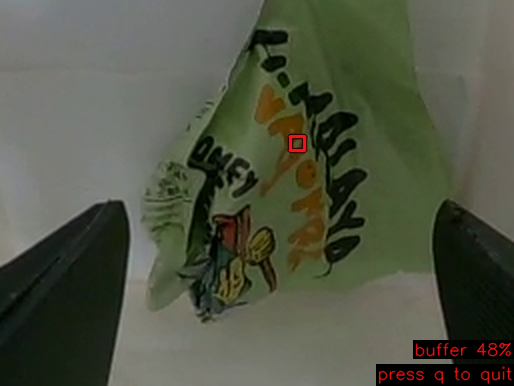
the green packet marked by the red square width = 5.9 centimeters
